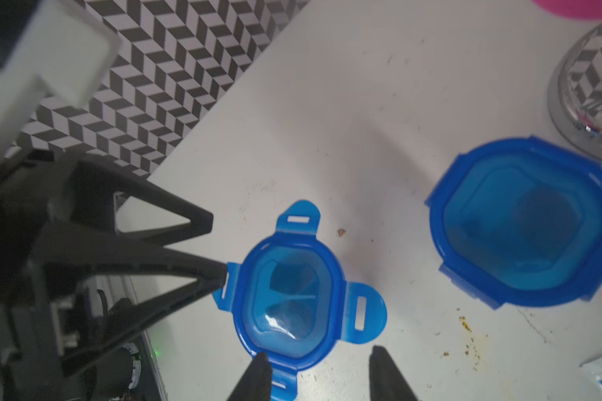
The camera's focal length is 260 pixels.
Tell me if the tool tip is pointed at the lid at (530, 216) with no more than 5.1cm of miss.
No

The lid at (530, 216): still ahead of the fingertips after they advance 10cm in the direction they face?
No

